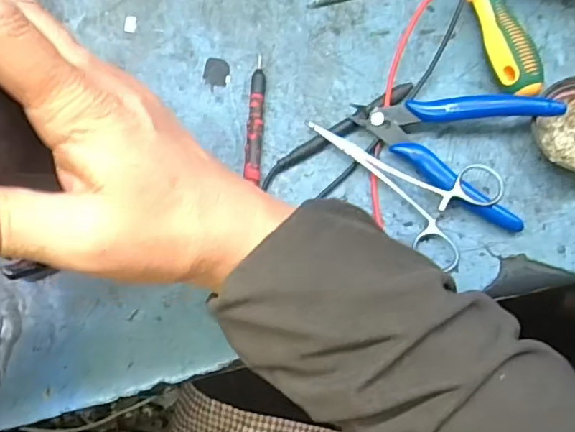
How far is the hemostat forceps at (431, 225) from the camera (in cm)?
34.5
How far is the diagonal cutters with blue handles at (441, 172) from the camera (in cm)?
34.3
